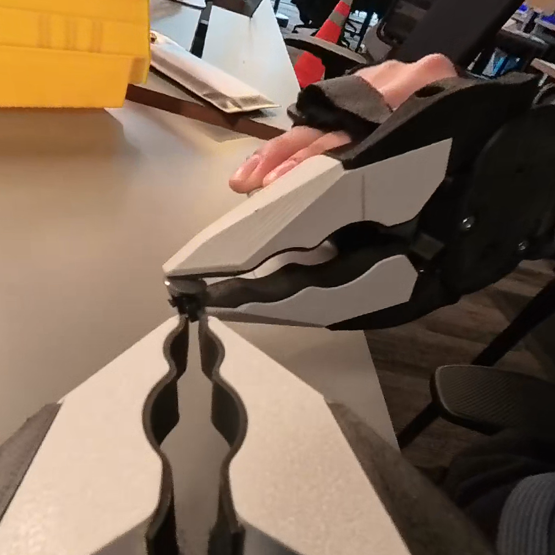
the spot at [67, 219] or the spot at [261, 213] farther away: the spot at [67, 219]
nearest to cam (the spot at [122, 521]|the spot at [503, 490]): the spot at [122, 521]
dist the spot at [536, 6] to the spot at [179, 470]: 496 cm
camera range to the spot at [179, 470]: 18 cm
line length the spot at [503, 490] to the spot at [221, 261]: 28 cm
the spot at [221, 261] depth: 15 cm
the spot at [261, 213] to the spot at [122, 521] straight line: 11 cm
